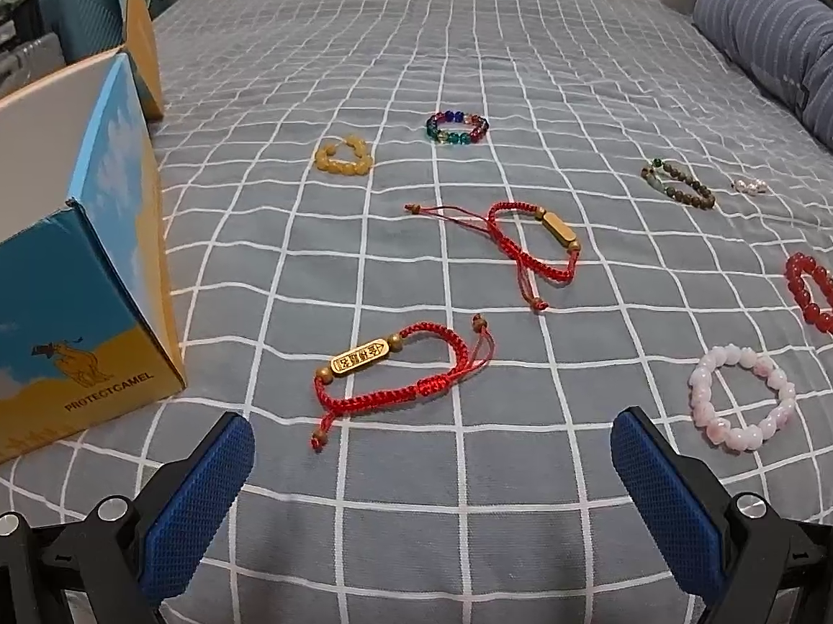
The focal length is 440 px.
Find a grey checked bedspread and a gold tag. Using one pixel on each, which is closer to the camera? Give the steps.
Grey checked bedspread: at (464, 543), depth ≈ 15.2 cm
Gold tag: at (363, 355), depth ≈ 20.9 cm
Comparison: 15.2 < 20.9
Answer: grey checked bedspread
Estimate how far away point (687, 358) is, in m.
0.211
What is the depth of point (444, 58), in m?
0.573
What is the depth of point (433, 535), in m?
0.154
